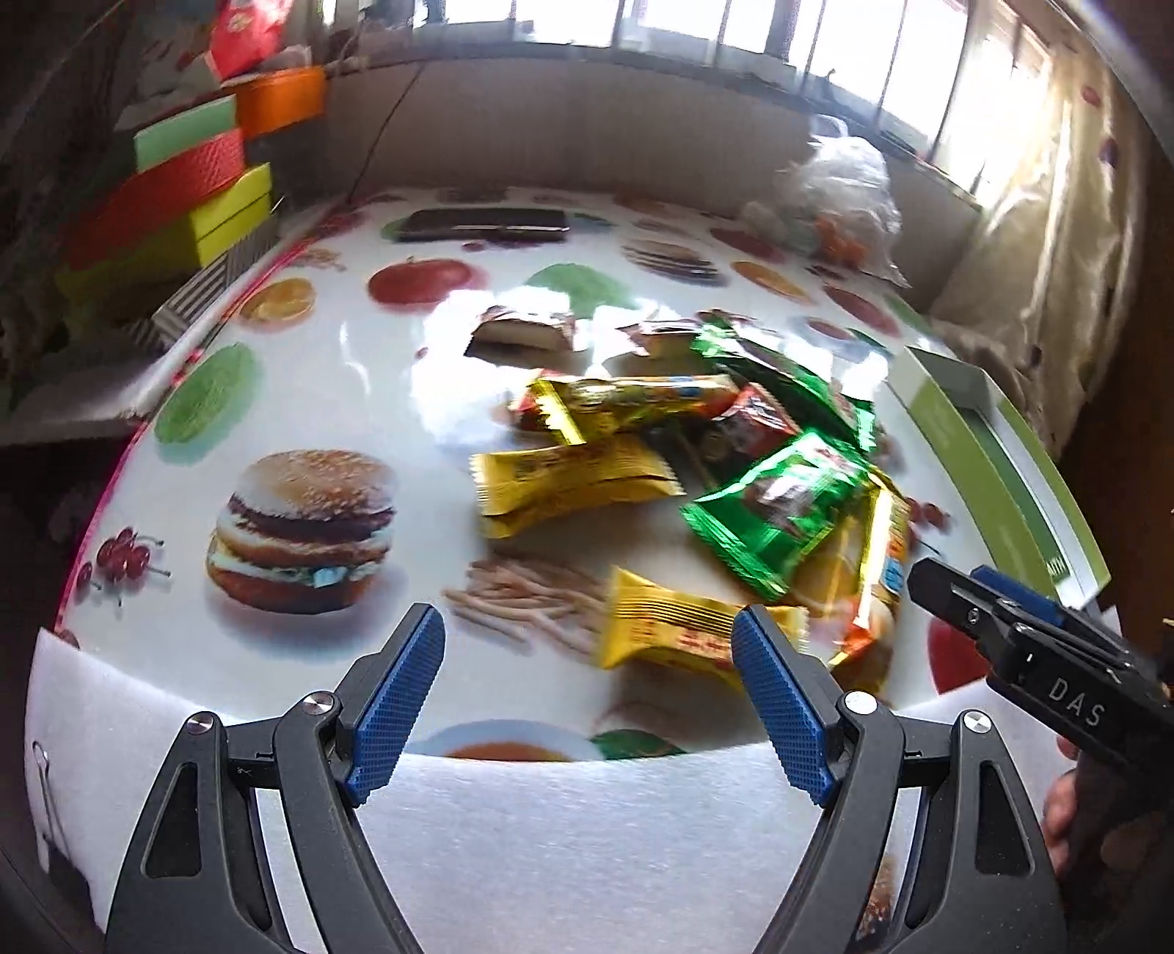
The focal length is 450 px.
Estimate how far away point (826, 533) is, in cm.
18.5
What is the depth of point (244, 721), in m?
0.113
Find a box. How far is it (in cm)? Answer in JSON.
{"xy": [952, 422], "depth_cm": 23.5}
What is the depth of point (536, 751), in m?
0.129
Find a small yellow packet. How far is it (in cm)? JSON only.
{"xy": [523, 488], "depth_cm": 17.5}
